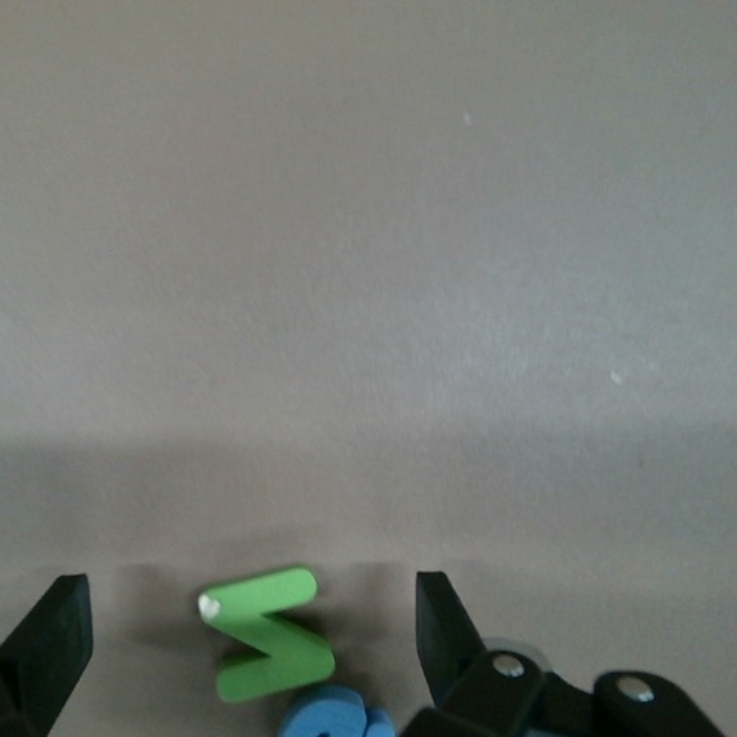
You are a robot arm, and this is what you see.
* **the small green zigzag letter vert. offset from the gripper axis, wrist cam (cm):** 0.9 down
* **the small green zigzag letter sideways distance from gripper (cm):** 0.4 to the right
